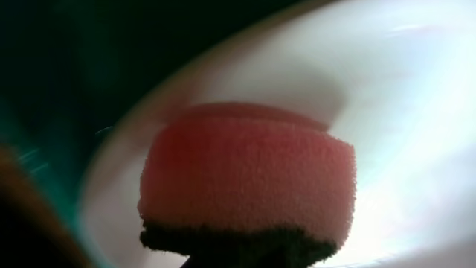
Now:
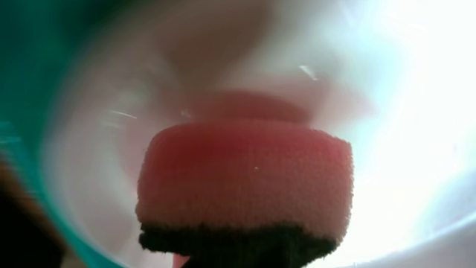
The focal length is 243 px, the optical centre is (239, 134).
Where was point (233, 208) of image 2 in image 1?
moved
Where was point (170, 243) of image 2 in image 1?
on the gripper
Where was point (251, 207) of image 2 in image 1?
moved
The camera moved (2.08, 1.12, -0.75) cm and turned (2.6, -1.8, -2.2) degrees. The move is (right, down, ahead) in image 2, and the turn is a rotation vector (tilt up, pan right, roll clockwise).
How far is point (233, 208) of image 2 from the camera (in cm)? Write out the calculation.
Match in image 1: it moved, so can't triangulate
Depth by eye ≈ 6.3 cm
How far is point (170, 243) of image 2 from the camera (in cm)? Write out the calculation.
Match in image 1: it moves with the camera, so can't triangulate
Depth by eye ≈ 6.5 cm
